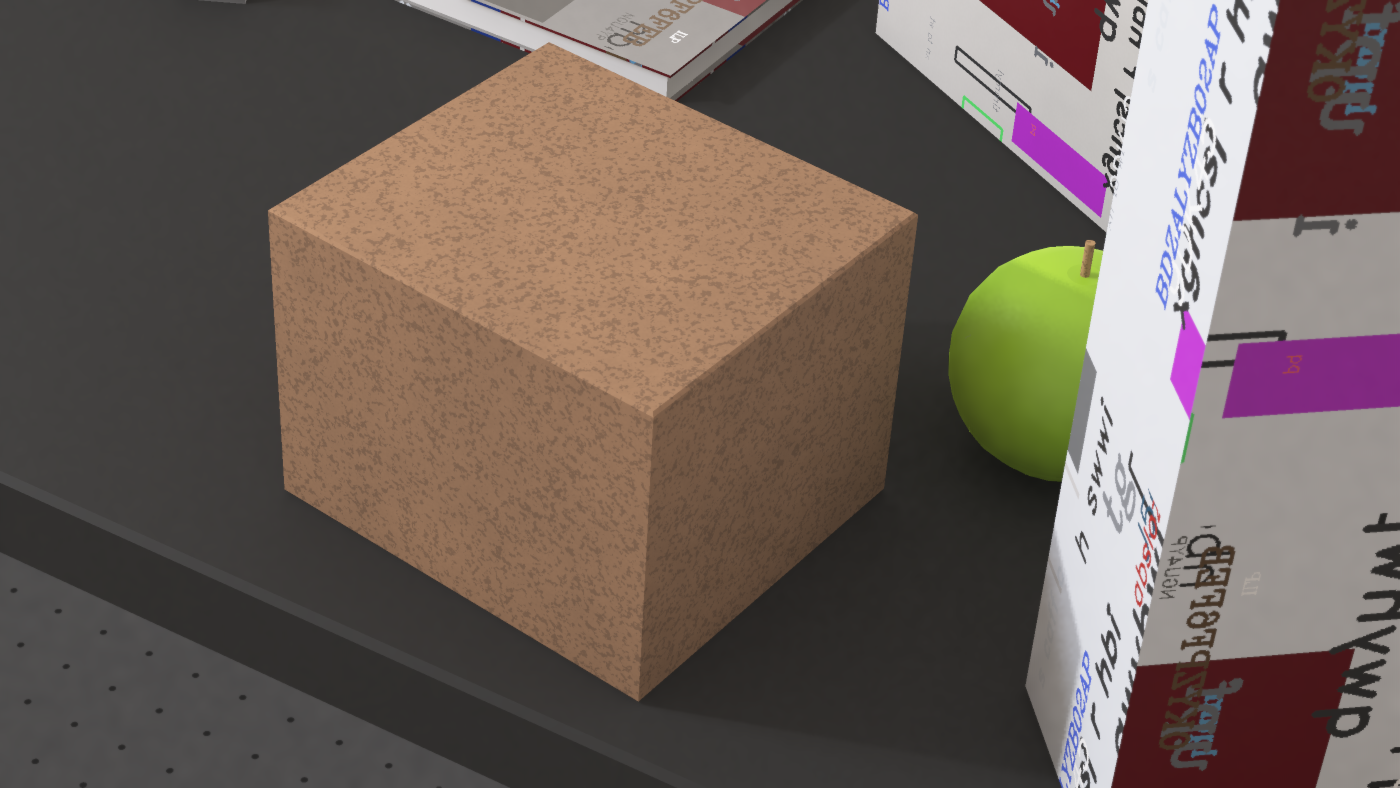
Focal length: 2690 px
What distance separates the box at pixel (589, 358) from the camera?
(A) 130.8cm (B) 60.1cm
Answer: (B) 60.1cm
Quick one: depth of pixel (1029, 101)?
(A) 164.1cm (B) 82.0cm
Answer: (B) 82.0cm
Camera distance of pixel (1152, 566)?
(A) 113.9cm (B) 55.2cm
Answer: (B) 55.2cm
